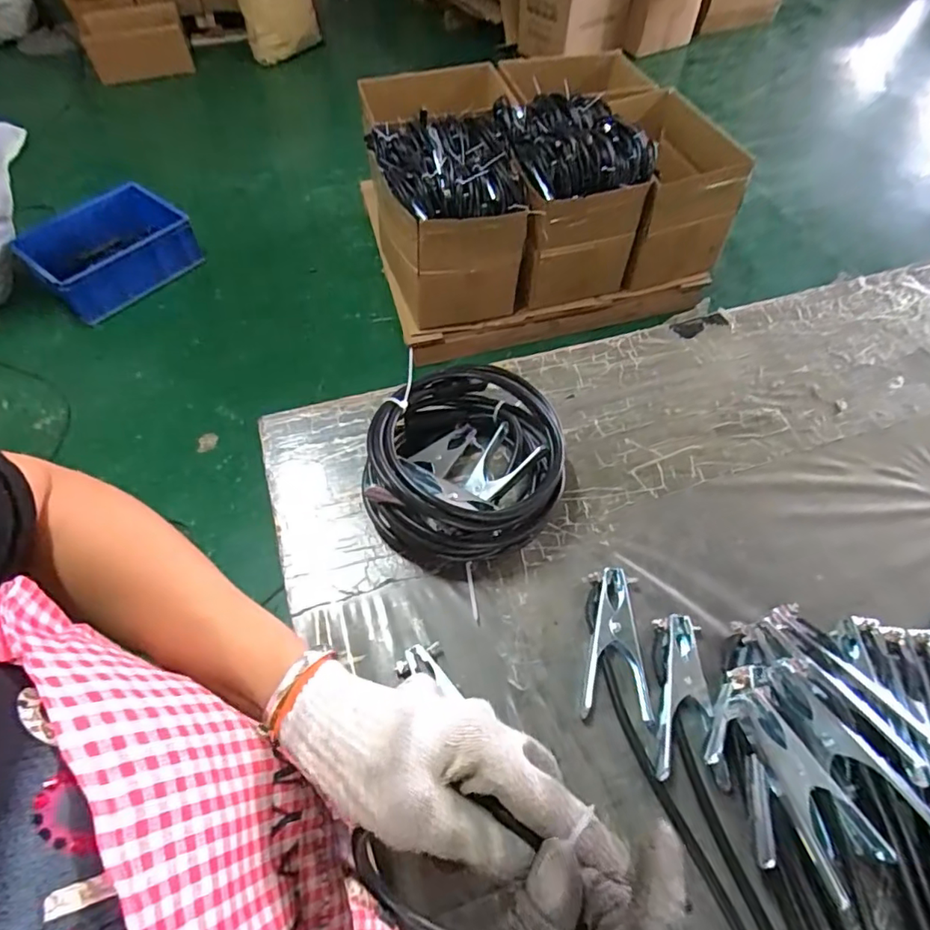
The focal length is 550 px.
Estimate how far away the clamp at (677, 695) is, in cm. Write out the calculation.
Opposite edges: (664, 617), (668, 780)
Physical size ≈ 14.0 cm
Apparent size = √((668 - 664)² + (780 - 617)²) = 163 px
Distance = focal length · physical size / apparent size = 550 · 14.0 / 163 = 47.2 cm
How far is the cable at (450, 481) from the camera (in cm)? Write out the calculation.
Opposite edges: (462, 366), (462, 568)
Physical size ≈ 20.8 cm
Apparent size = 568 - 366 = 202 px
Distance = focal length · physical size / apparent size = 550 · 20.8 / 202 = 56.6 cm
